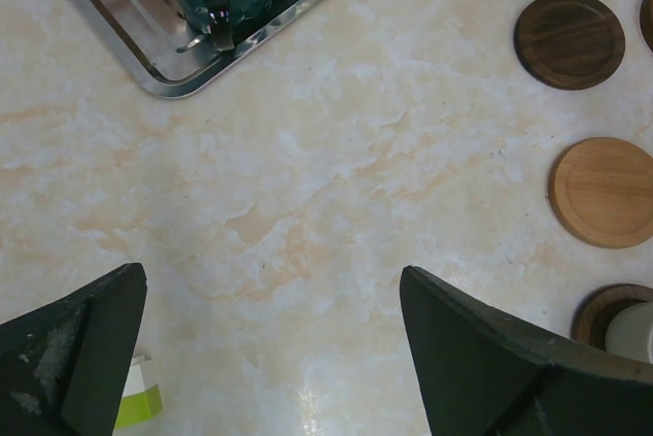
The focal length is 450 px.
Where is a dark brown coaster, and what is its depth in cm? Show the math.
Location: (569, 37)
Edges: (514, 40), (624, 40)
Apparent size = 624 - 514 = 110 px
Actual size ~ 9.2 cm
Depth = focal length * actual size / apparent size = 450 * 9.2 / 110 = 37.6 cm
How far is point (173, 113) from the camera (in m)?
0.378
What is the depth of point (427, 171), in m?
0.362
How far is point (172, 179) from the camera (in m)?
0.367
